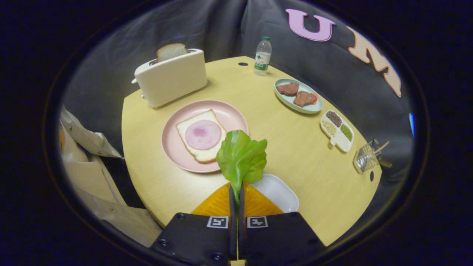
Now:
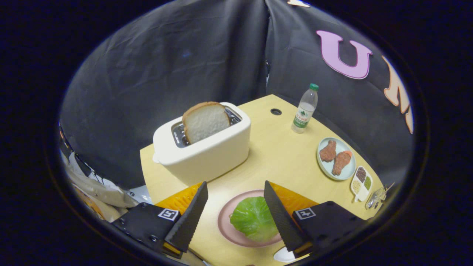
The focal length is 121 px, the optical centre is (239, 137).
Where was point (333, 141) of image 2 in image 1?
[296, 83]
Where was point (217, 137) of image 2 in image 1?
[176, 59]
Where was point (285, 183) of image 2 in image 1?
[237, 105]
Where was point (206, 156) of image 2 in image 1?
[167, 72]
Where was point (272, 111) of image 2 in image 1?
[239, 63]
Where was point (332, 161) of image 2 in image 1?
[293, 96]
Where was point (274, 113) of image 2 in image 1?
[241, 65]
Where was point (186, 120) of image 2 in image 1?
[158, 52]
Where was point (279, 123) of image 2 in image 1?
[244, 71]
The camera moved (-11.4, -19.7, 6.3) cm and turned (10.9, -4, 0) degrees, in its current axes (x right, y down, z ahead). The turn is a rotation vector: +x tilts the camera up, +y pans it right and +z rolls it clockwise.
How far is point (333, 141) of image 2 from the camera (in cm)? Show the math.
In image 1: (296, 83)
Lens distortion: too large to triangulate
Estimated depth ≈ 39.6 cm
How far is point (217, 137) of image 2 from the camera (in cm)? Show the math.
In image 1: (176, 59)
Lens distortion: too large to triangulate
Estimated depth ≈ 22.0 cm
